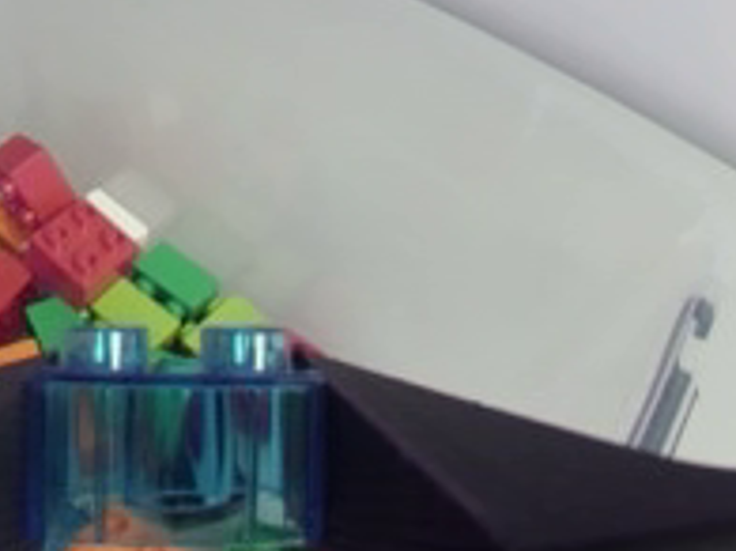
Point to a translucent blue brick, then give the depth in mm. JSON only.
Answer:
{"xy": [175, 420], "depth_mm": 90}

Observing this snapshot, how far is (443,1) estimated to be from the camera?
1.782 feet

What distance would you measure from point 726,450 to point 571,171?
9.00 inches

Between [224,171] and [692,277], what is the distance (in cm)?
17.1

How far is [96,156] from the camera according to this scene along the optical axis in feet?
1.114

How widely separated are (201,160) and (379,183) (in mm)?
75

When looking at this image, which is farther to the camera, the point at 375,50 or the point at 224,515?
the point at 375,50

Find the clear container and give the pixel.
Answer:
[500,232]

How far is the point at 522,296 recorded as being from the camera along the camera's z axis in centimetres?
27.3

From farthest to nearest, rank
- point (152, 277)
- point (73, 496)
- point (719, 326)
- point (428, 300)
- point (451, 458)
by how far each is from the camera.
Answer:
point (719, 326) → point (152, 277) → point (428, 300) → point (73, 496) → point (451, 458)

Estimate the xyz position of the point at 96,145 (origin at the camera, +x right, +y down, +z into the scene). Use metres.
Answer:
(-0.110, -0.052, 0.334)

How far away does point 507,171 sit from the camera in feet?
0.819

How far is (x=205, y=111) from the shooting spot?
0.967ft

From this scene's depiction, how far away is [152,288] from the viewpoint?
341 millimetres

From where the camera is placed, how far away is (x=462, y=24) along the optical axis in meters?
0.530

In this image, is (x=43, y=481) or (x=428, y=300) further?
(x=428, y=300)

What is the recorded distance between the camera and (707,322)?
0.210 meters

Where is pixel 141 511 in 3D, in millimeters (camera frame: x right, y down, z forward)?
(-24, 27, 90)

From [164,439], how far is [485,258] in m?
0.193
